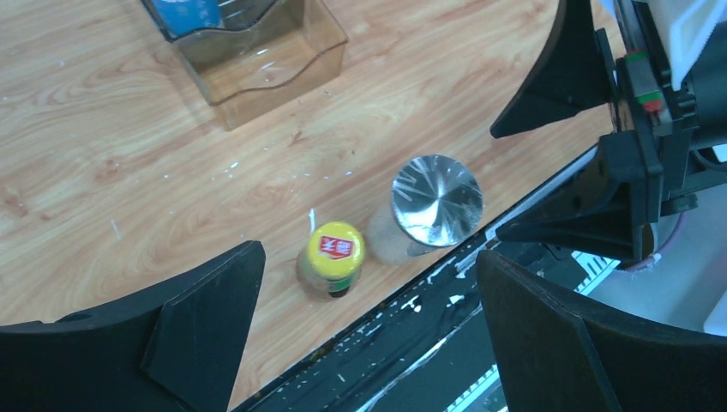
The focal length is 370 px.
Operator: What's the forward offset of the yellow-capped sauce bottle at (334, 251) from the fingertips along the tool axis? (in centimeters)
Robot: 3.3 cm along the approach axis.
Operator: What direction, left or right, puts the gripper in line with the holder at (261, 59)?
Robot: Easy: left.
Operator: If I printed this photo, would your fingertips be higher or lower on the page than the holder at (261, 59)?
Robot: In the photo, the fingertips appear lower than the holder at (261, 59).
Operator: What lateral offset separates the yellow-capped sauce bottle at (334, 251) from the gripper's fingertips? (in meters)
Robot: I'd say 0.020 m left.
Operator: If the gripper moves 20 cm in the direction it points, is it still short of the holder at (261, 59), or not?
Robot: Yes.
